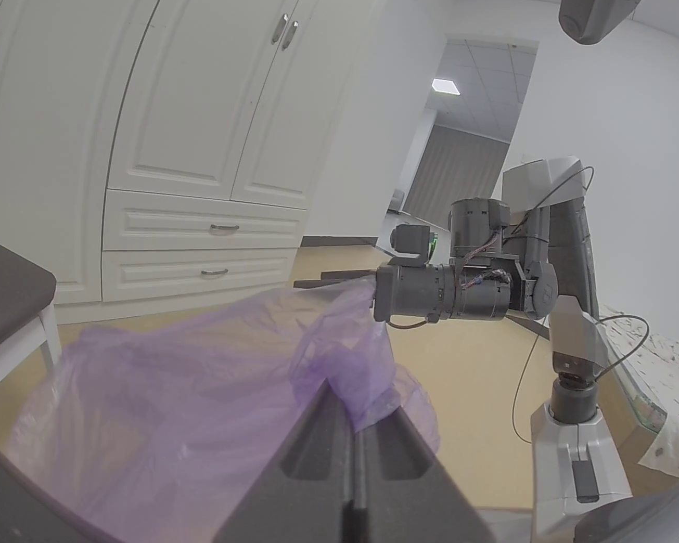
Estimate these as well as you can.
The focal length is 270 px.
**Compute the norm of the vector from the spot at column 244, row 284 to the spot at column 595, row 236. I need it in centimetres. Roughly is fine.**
They're about 230 cm apart.

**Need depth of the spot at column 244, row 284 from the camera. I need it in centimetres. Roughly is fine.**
It's about 112 cm away.

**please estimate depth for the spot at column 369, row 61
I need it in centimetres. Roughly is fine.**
About 156 cm from the camera.

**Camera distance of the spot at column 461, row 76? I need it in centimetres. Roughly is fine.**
Looks like 346 cm.

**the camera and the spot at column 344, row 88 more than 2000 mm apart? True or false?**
False

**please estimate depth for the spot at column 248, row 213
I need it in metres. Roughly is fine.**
About 0.95 m from the camera.

